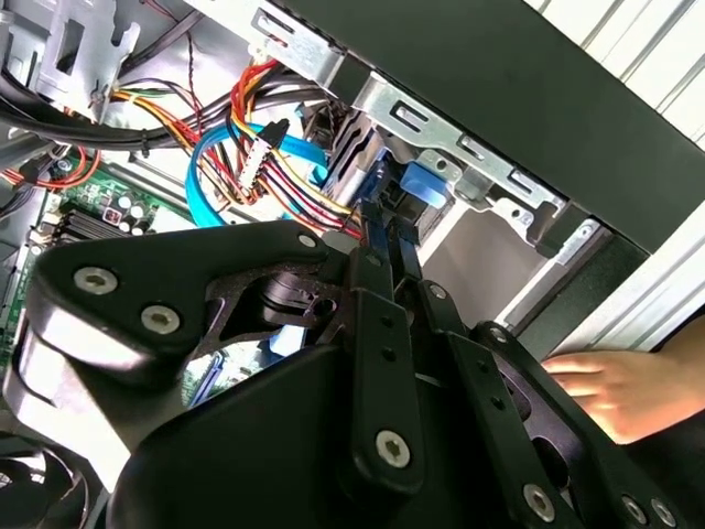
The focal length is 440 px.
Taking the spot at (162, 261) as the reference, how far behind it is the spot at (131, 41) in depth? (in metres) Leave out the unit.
0.139
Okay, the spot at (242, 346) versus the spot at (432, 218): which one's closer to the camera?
spot at (432, 218)
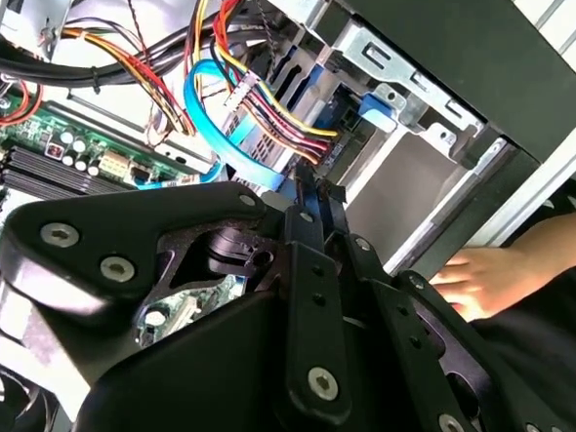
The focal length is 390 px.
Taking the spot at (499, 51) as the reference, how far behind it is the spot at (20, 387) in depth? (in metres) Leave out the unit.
0.182
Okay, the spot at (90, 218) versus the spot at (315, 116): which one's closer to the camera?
spot at (90, 218)
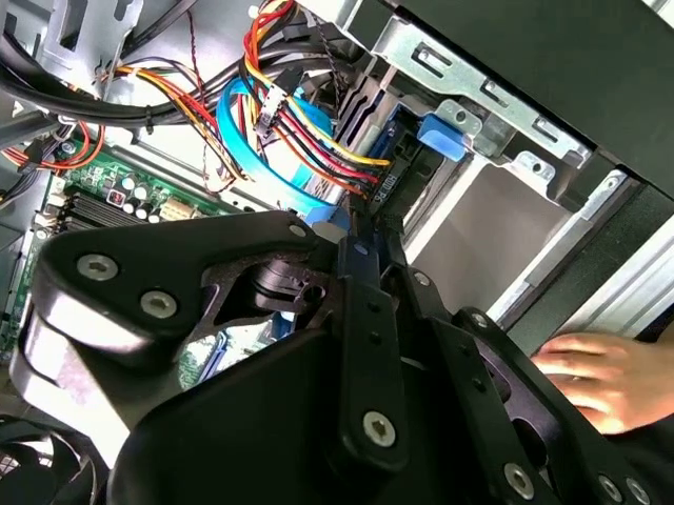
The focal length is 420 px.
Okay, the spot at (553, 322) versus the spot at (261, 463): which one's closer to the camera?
spot at (261, 463)
